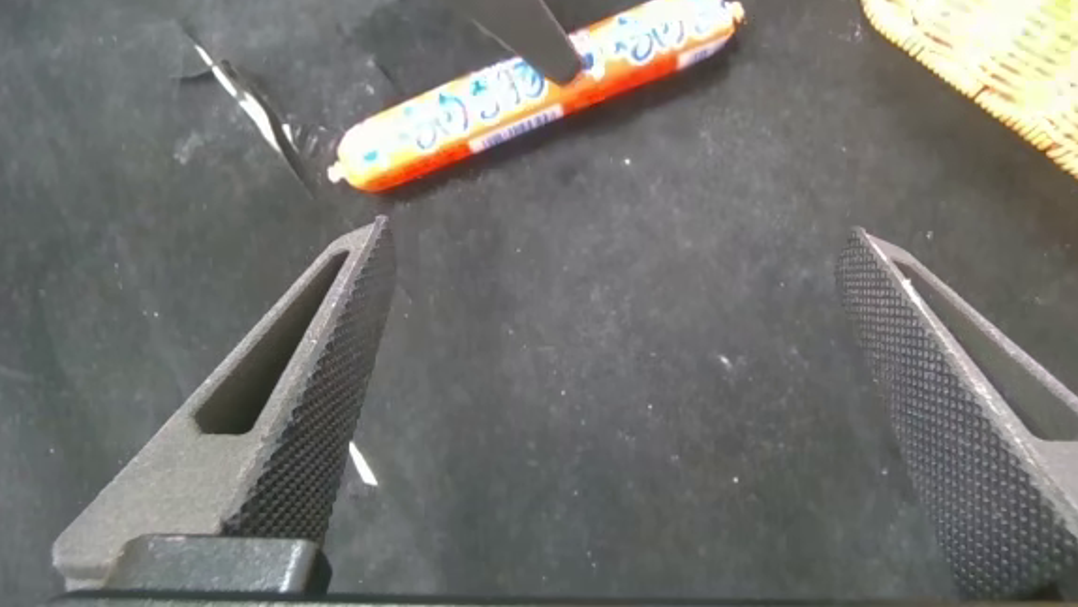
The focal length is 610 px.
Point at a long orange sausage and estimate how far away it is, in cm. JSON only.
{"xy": [492, 106], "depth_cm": 24.2}
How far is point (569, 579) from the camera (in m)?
0.203
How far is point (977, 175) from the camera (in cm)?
22.7
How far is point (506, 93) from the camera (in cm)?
24.2
